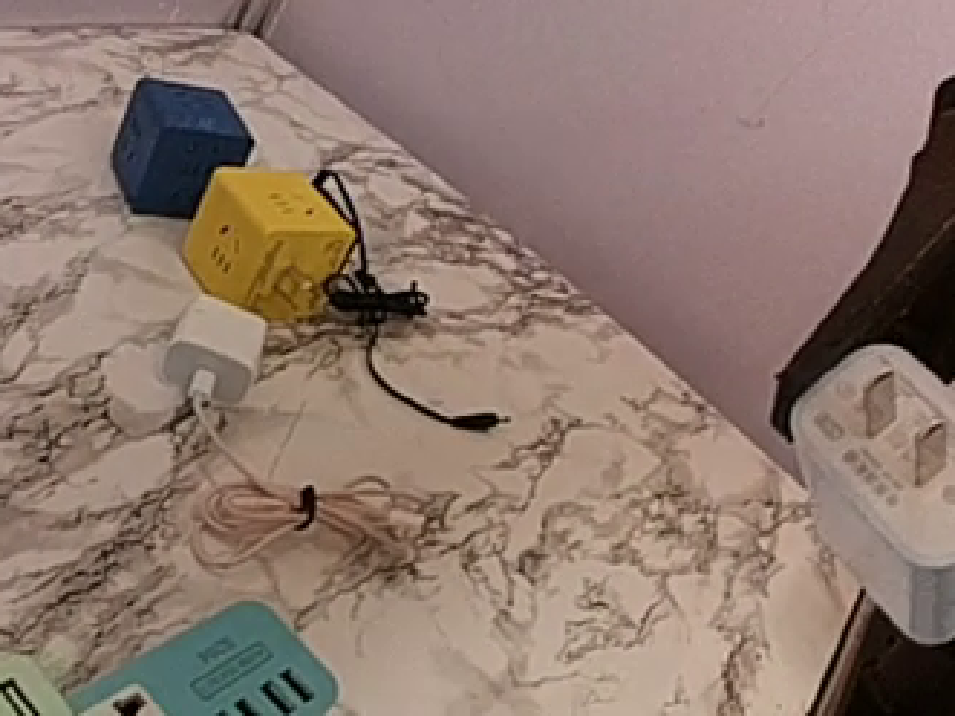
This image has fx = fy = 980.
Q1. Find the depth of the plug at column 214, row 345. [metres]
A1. I'd estimate 0.425 metres.

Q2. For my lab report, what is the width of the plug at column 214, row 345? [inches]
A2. 1.6 inches

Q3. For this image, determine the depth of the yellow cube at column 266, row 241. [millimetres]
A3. Its depth is about 459 millimetres.

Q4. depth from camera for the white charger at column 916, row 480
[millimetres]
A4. The depth is 146 millimetres.

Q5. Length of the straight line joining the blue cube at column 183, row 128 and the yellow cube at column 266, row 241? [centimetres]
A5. Estimated: 9.8 centimetres.

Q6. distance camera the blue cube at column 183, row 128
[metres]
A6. The blue cube at column 183, row 128 sits about 0.491 metres away.

